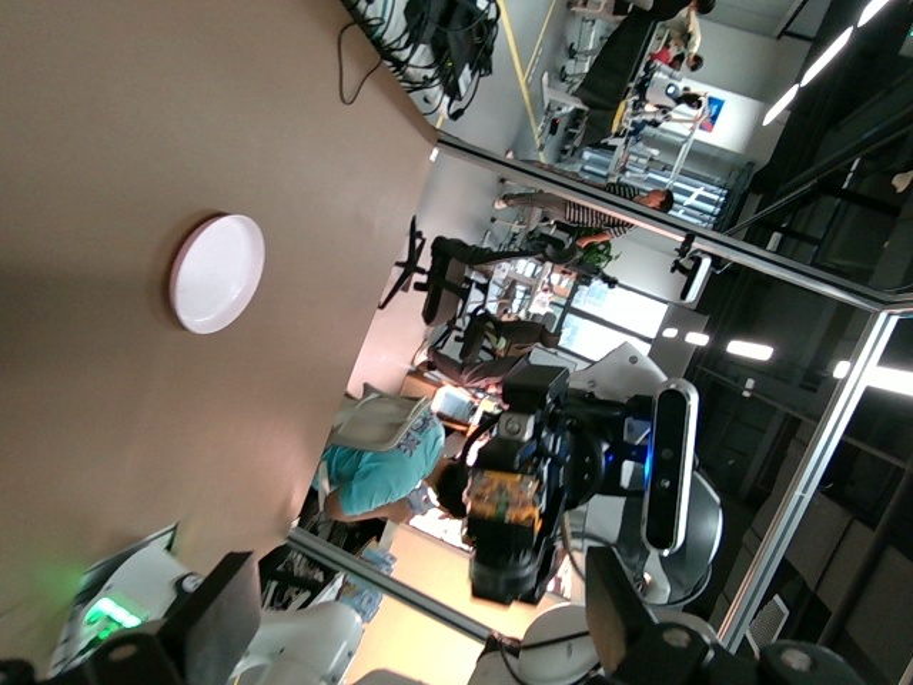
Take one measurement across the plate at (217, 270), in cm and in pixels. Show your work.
Physical size ≈ 18.4 cm
Opposite edges: (197, 331), (235, 215)
Size in pixels = √((235 − 197)² + (331 − 215)²) = 122 px
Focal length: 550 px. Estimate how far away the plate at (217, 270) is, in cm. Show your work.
Depth = focal length × physical size / size in pixels = 550 × 18.4 / 122 = 83.0 cm
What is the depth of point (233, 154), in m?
0.770
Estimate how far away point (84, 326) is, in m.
0.649
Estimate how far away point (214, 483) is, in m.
1.085
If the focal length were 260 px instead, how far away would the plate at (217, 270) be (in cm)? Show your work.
Depth = focal length × physical size / size in pixels = 260 × 18.4 / 122 = 39.2 cm
